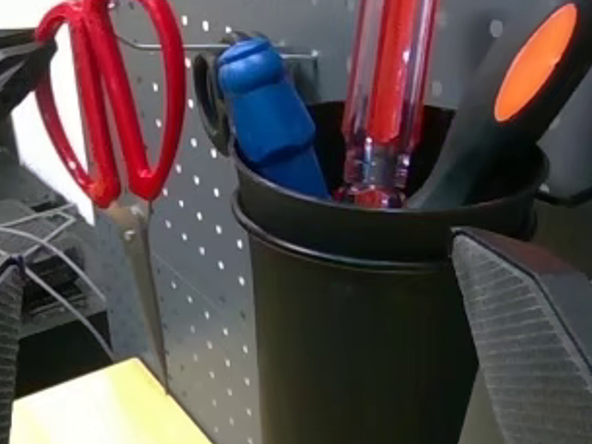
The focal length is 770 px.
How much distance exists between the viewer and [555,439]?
0.319 ft

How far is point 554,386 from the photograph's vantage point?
0.322ft

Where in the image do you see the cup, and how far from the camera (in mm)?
[353, 322], 242 mm

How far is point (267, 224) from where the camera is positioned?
0.816 ft

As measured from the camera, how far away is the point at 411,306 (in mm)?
238

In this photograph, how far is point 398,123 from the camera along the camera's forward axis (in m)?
0.259

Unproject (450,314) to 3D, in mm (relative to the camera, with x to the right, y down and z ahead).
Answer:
(47, 29, 243)

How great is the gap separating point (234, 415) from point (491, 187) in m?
0.319

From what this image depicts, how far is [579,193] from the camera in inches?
9.58

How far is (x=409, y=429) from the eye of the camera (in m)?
0.261

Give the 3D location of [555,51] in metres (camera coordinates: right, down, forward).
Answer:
(0.070, -0.046, 0.217)

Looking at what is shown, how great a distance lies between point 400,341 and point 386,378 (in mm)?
15

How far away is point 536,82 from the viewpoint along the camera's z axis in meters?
0.222
